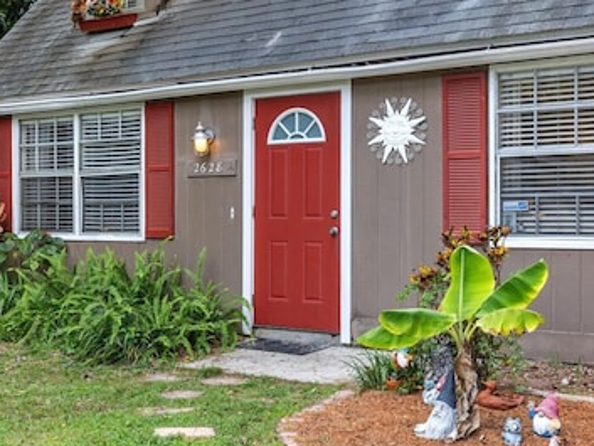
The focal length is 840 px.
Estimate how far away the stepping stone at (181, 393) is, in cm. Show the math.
Opposite edges: (161, 394), (201, 394)
Physical span: about 27.3 cm
Span in the image = 201 - 161 = 40 px
Distance = focal length * physical span / span in the image = 840 * 27.3 / 40 = 573.3 cm
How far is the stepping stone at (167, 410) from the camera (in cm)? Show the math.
Opposite edges: (140, 411), (194, 410)
Physical span: about 33.3 cm
Span in the image = sqrt((194 - 140)^2 + (411 - 410)^2) = 54 px
Distance = focal length * physical span / span in the image = 840 * 33.3 / 54 = 518.0 cm
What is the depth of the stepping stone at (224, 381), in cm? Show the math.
Opposite edges: (201, 380), (248, 380)
Physical span: about 33.6 cm
Span in the image = 248 - 201 = 47 px
Distance = focal length * physical span / span in the image = 840 * 33.6 / 47 = 600.5 cm
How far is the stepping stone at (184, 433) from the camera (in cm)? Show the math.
Opposite edges: (153, 432), (216, 433)
Physical span: about 34.4 cm
Span in the image = sqrt((216 - 153)^2 + (433 - 432)^2) = 63 px
Distance = focal length * physical span / span in the image = 840 * 34.4 / 63 = 458.7 cm
